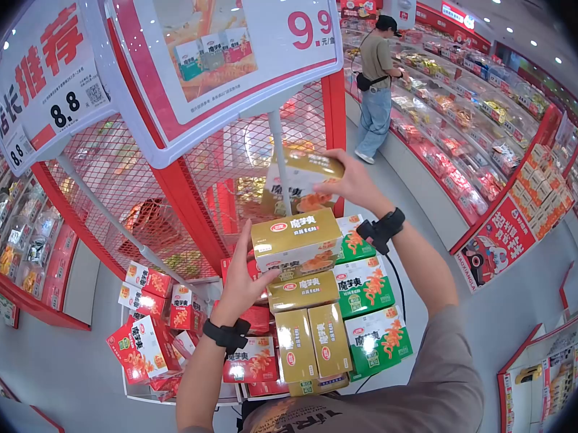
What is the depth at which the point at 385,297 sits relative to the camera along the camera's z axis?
0.45 meters

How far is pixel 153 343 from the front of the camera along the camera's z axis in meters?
0.34

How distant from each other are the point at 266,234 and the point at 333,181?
14.9cm

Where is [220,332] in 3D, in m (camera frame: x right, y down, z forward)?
(-0.106, 0.180, 0.298)

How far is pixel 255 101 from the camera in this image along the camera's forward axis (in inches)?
7.88

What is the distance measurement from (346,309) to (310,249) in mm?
206

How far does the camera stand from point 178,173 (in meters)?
0.39

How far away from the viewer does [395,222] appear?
335 millimetres

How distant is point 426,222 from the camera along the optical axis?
5.259 feet

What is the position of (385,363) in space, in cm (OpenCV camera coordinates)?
(21.0, 31.1, 36.4)

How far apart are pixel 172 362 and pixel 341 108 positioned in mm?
615

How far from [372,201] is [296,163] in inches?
5.63

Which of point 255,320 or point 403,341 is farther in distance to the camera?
point 255,320

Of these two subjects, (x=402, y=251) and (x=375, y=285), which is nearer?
(x=402, y=251)

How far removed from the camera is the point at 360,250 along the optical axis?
20.74 inches

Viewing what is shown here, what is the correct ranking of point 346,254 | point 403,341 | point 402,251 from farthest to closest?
point 346,254 > point 403,341 > point 402,251

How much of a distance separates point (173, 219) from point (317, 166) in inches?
18.16

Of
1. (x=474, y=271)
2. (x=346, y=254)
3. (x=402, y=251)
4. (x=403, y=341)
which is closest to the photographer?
(x=402, y=251)

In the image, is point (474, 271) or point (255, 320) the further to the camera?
point (474, 271)

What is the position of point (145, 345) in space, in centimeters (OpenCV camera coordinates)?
(-30.5, 27.6, 34.0)

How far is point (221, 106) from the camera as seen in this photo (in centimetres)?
18.0

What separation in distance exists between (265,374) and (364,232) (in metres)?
0.42

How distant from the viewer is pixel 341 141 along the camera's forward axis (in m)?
0.43
